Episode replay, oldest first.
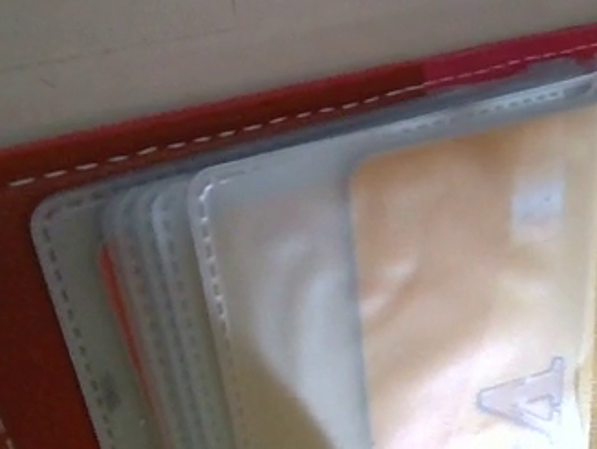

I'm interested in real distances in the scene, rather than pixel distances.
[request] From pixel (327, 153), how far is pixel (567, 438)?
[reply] about 62 mm
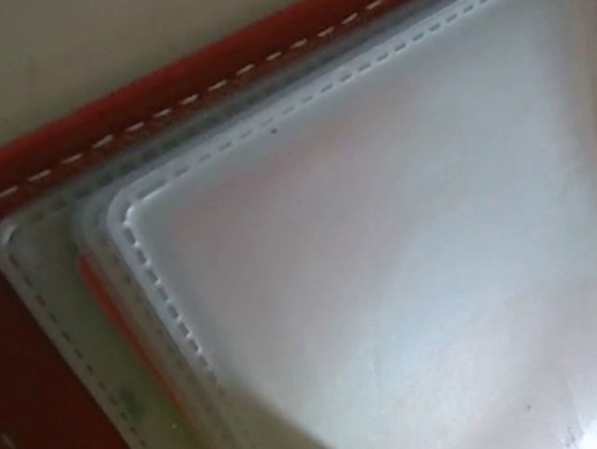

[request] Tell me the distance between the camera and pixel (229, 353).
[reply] about 75 mm
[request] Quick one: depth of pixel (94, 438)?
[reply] about 74 mm
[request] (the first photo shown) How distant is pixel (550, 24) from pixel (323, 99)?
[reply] about 37 mm
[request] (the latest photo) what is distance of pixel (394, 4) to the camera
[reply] about 77 mm
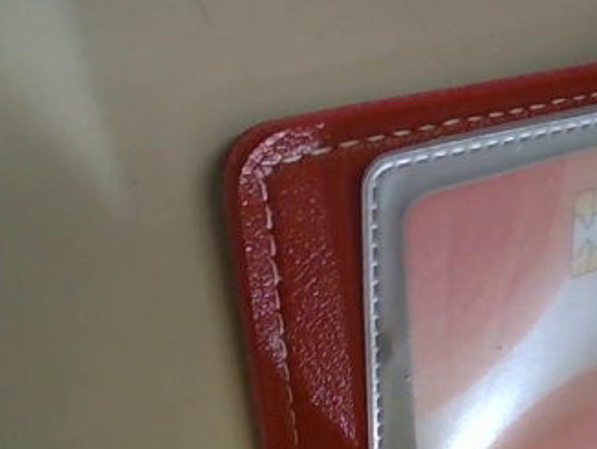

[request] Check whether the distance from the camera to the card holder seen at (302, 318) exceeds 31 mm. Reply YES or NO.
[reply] YES
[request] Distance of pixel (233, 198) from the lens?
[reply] about 67 mm
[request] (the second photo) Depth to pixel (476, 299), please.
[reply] about 89 mm
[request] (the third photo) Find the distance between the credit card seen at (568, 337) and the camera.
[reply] about 90 mm
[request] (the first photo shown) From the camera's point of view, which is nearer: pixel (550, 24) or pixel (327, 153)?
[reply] pixel (327, 153)
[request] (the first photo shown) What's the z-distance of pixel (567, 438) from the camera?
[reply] about 103 mm
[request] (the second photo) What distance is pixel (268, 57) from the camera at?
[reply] about 73 mm
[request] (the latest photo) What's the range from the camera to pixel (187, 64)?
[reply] about 64 mm
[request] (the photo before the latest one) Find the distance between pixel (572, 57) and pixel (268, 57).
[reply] about 39 mm
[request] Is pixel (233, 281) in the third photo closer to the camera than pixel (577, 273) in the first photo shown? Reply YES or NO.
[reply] YES
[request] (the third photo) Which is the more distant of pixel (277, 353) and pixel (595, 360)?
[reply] pixel (595, 360)
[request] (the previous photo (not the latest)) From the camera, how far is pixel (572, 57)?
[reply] about 86 mm
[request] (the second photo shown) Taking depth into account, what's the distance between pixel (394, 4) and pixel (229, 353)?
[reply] about 40 mm
